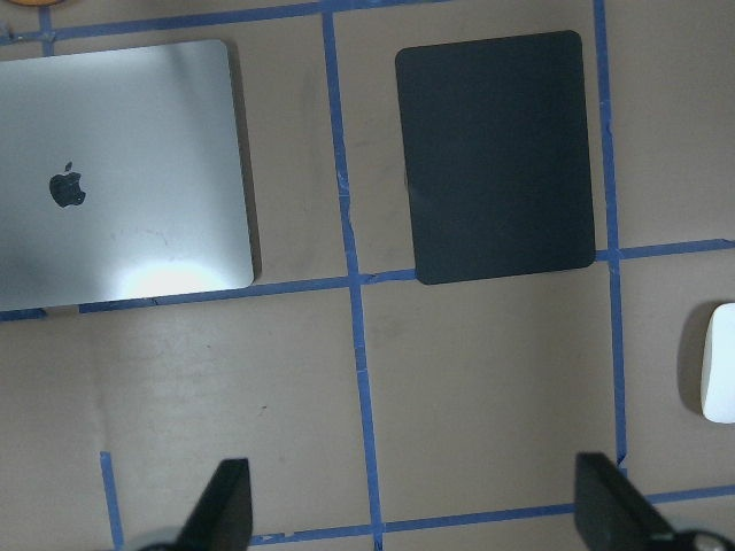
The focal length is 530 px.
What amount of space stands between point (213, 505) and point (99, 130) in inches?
17.12

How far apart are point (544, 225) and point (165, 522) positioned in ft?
1.485

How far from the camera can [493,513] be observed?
1.689ft

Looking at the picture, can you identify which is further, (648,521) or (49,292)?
(49,292)

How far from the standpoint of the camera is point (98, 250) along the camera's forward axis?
1.555 feet

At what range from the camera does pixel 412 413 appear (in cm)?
50.2

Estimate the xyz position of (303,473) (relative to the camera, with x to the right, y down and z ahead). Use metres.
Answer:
(-0.063, 0.188, 0.506)

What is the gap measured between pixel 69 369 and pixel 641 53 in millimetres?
587

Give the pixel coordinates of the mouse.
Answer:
(721, 363)

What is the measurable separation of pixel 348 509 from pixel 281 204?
295mm

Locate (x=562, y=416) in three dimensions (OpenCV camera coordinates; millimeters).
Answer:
(182, 133, 505)

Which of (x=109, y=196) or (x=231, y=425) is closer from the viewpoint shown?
(x=109, y=196)

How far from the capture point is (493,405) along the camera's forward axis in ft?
1.649

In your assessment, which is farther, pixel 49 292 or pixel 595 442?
pixel 595 442

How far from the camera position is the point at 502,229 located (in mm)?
482

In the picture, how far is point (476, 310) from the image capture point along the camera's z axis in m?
0.492

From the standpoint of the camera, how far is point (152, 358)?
0.491 metres

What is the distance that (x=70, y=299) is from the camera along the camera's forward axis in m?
0.478
